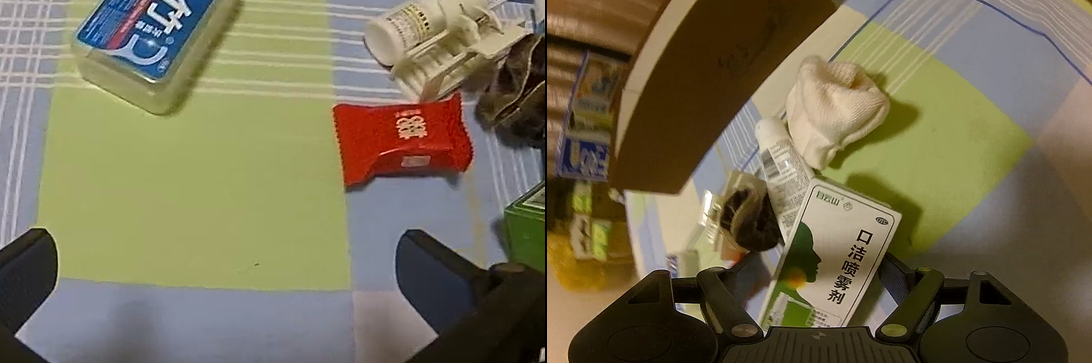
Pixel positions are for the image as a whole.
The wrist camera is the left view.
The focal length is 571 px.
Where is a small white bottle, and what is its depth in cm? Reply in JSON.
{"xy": [412, 24], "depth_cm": 29.2}
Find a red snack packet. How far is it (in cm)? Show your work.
Location: (403, 142)
Edges: (398, 103), (408, 174)
Size in the image = sqrt((408 - 398)^2 + (174 - 103)^2) = 72 px
True size ≈ 3.6 cm
Distance = focal length * true size / size in the image = 571 * 3.6 / 72 = 28.5 cm
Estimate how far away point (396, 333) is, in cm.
24.4
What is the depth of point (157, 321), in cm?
24.0
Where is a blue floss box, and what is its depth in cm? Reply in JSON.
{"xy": [159, 27], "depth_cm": 27.2}
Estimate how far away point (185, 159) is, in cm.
27.7
